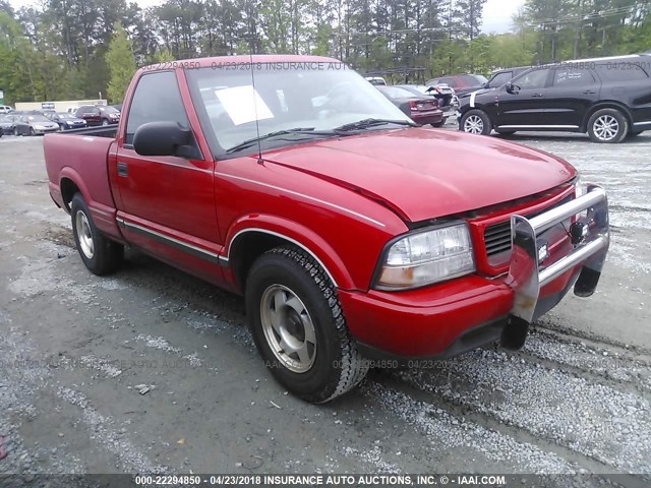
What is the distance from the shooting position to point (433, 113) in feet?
49.4

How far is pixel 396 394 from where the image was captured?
283cm

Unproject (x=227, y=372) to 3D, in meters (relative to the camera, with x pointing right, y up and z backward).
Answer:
(-0.60, -0.79, -3.14)

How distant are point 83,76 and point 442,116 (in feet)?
221

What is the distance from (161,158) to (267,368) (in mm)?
1563

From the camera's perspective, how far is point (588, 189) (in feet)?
9.97

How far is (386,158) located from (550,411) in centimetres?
156

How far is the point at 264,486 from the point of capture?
2.25 m

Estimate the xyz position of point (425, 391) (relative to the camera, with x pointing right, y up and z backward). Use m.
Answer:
(0.56, -0.82, -2.84)

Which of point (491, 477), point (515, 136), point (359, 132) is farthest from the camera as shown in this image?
point (515, 136)

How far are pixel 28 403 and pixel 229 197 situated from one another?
5.43ft

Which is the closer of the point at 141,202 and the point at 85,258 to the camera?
the point at 141,202

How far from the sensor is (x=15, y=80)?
67438 mm

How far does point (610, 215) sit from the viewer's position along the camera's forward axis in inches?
231

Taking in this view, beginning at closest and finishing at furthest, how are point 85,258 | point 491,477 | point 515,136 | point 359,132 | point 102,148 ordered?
point 491,477 → point 359,132 → point 102,148 → point 85,258 → point 515,136

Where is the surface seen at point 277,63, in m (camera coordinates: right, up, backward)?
(-0.35, 1.29, -3.67)

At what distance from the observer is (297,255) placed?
8.48 feet

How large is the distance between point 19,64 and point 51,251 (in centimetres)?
7475

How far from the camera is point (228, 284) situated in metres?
3.18

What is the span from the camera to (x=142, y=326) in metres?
3.82

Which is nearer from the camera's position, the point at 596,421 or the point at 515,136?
the point at 596,421

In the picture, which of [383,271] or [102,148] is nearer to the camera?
[383,271]

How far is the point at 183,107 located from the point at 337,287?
1.75m
